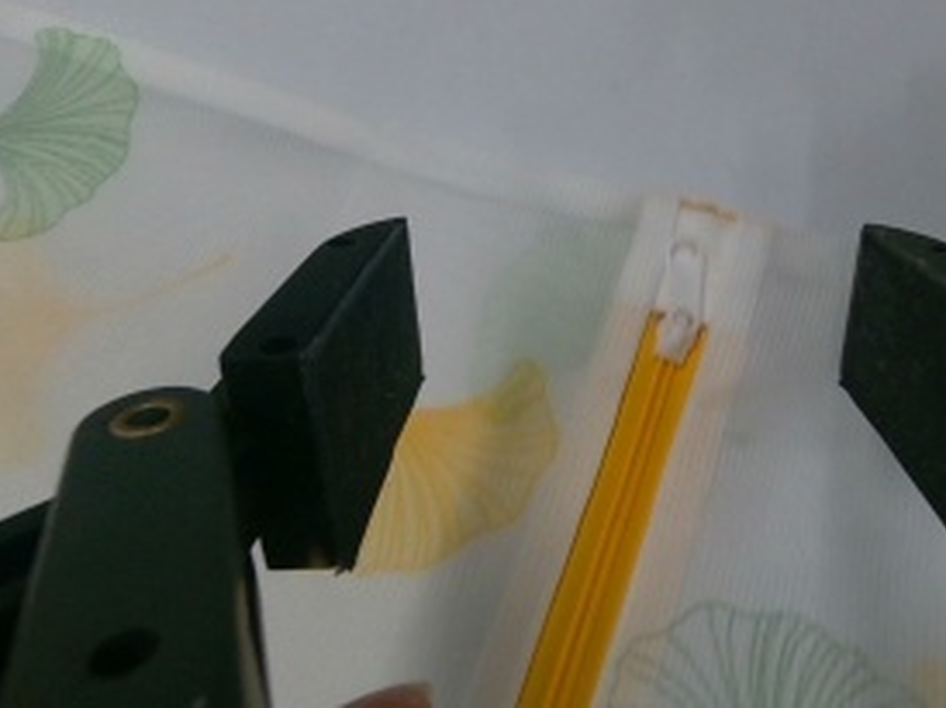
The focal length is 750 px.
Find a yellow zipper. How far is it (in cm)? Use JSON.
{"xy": [612, 537], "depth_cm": 13.3}
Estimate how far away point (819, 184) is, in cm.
17.5
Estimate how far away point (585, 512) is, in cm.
13.5
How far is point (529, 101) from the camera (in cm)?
18.2
